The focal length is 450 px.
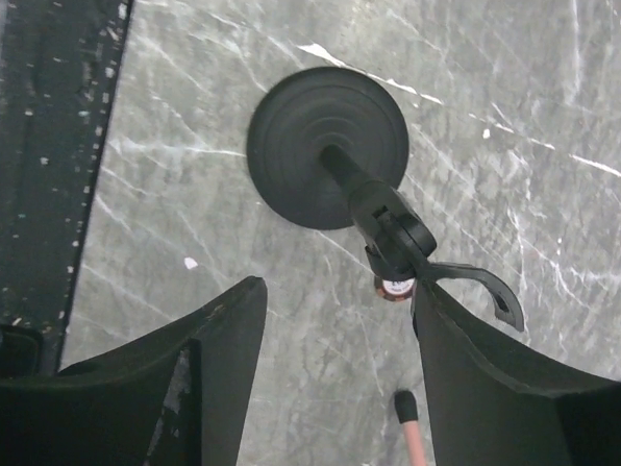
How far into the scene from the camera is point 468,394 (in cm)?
7.8

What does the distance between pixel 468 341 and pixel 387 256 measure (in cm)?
8.7

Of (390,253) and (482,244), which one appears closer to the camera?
(390,253)

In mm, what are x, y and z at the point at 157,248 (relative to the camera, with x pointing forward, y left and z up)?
(343, 111, -11)

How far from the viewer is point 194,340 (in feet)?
0.306

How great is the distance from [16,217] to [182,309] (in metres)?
0.127

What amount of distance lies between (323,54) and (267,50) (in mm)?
37

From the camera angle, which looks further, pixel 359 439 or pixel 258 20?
pixel 359 439

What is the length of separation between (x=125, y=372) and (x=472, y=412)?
0.057 metres

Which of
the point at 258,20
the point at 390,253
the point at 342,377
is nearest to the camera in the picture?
the point at 390,253

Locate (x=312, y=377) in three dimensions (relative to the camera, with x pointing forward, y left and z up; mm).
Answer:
(395, -2, -126)

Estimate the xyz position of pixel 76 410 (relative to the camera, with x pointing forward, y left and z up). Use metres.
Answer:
(0.053, 0.026, -0.020)

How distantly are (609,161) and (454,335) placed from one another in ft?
1.137

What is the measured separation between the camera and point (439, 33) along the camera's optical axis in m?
0.306

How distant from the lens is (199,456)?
0.091 metres

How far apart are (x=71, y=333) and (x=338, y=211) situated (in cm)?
22.3

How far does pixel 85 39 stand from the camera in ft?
0.956

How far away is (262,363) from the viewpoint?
0.384m

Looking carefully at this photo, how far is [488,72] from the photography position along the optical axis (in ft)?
1.043

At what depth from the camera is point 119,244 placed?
1.114ft

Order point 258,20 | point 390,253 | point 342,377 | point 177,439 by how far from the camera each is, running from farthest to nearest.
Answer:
point 342,377 > point 258,20 > point 390,253 > point 177,439

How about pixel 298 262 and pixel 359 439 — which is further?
pixel 359 439

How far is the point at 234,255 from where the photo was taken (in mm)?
350
